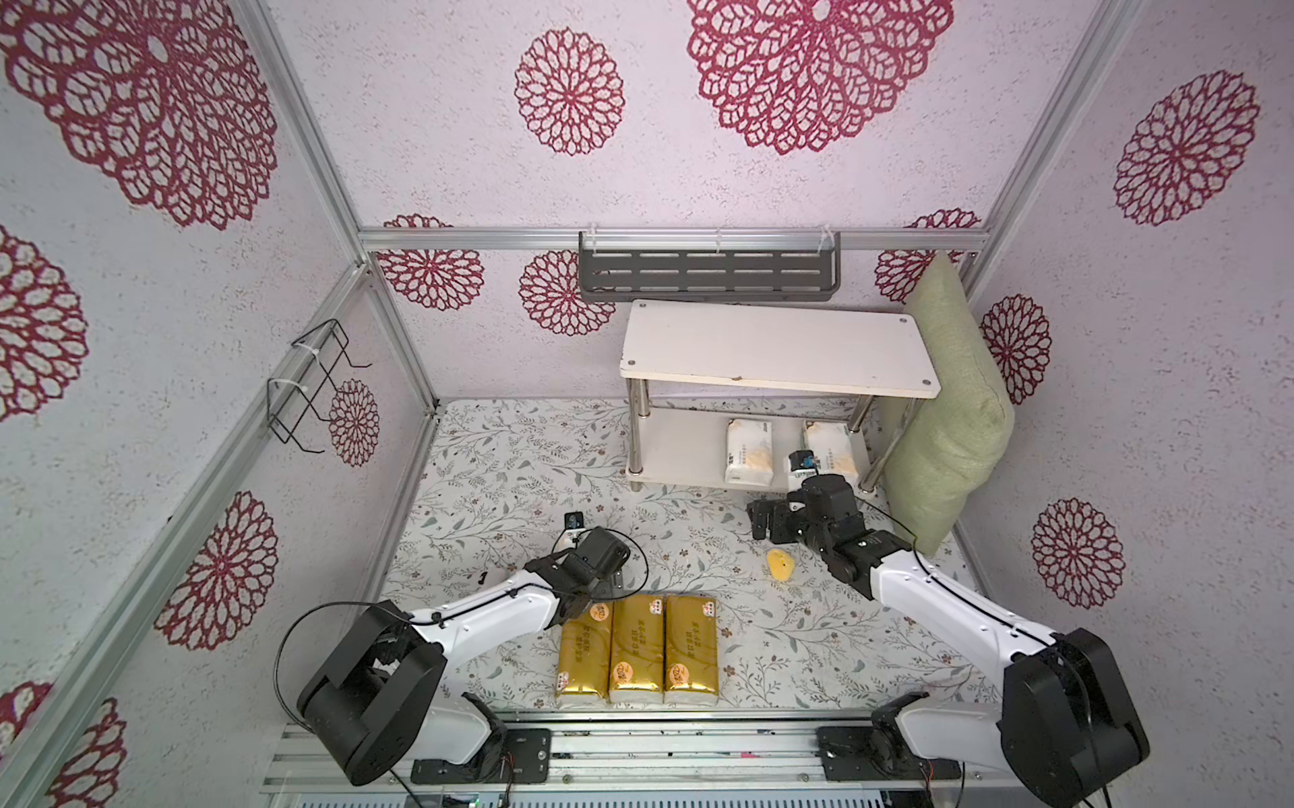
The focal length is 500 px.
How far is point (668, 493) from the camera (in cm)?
107.1
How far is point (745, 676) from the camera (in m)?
0.832
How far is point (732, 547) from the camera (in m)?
0.987
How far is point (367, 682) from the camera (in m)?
0.458
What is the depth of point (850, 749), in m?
0.752
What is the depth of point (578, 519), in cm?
81.4
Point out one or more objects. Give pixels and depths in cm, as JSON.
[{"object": "small yellow object", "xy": [781, 565], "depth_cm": 93.4}, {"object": "green pillow", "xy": [945, 444], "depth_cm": 77.5}]
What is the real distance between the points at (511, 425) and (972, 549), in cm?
104.3
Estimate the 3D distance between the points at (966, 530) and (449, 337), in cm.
120.2
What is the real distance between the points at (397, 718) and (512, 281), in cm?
84.4
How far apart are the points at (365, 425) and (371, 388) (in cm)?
7.7
